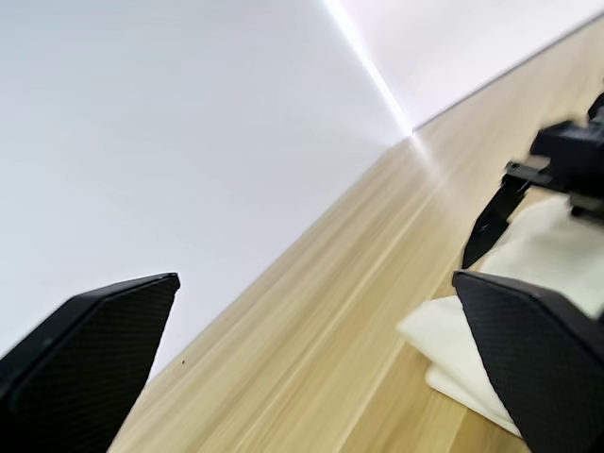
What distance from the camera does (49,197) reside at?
500mm

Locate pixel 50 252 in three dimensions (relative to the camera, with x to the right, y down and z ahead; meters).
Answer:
(-0.450, 0.013, 0.501)

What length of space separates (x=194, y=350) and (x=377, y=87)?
890 millimetres

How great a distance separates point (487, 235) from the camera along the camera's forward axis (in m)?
0.24

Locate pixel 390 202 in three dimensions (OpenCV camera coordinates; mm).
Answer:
(163, -83, 556)

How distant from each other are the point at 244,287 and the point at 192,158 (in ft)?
1.02

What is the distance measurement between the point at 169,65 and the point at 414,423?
0.74 meters

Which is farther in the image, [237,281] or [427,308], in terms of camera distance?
[237,281]

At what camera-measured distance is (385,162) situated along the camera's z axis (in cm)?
80.9

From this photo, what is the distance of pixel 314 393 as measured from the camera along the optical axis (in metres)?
0.28

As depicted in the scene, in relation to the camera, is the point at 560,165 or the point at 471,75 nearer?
the point at 560,165

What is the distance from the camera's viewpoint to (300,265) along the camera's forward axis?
0.58 metres

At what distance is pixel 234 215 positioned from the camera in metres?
0.67

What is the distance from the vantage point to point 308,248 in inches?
24.76

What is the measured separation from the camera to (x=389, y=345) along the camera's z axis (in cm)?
26.8

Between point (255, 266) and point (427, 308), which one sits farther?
point (255, 266)

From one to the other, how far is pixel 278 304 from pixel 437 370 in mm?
310

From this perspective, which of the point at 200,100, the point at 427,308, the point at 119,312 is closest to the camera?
the point at 119,312

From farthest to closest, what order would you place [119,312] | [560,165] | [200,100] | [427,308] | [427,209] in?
1. [200,100]
2. [427,209]
3. [427,308]
4. [560,165]
5. [119,312]

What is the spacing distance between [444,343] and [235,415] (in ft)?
0.79

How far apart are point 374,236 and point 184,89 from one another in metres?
0.52

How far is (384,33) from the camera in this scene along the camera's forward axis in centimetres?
80.5

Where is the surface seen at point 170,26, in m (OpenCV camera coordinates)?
(-0.290, -0.465, 0.607)
